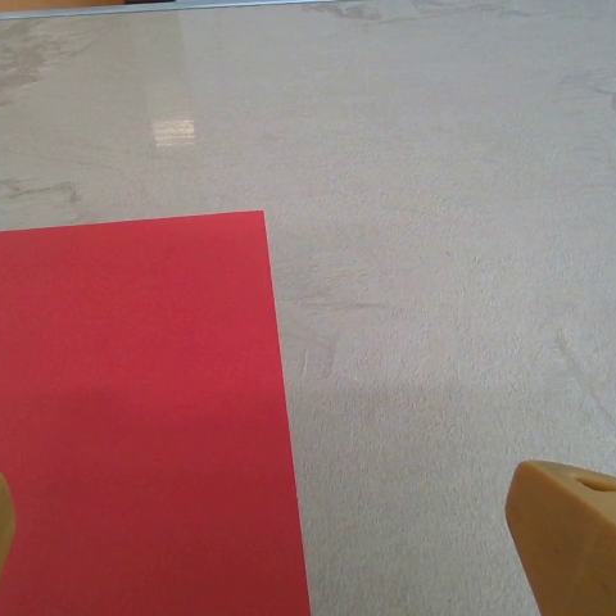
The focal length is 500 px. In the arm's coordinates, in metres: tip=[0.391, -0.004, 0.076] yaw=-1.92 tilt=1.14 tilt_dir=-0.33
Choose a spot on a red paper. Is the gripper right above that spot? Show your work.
Red paper: pixel (94, 362)
Where the gripper would land: (262, 560)
Error right in the picture ≈ -0.060 m
Error up in the picture ≈ 0.065 m
Picture right, in the arm's axes = (cos(yaw), sin(yaw)) = (cos(-1.92), sin(-1.92)) = (-0.342, -0.940)
Picture up, in the arm's axes = (-sin(yaw), cos(yaw)) = (0.940, -0.342)
Move = error right × picture right + error up × picture up = -0.060 × (-0.342, -0.940) + 0.065 × (0.940, -0.342) = (0.082, 0.034) m
New position = tip + move = (0.391, -0.004) + (0.082, 0.034) = (0.473, 0.030) m
Distance to move = √(0.082² + 0.034²) = 0.089 m
Lined up (within 0.02 m)? 0.089 ≥ 0.02, so no
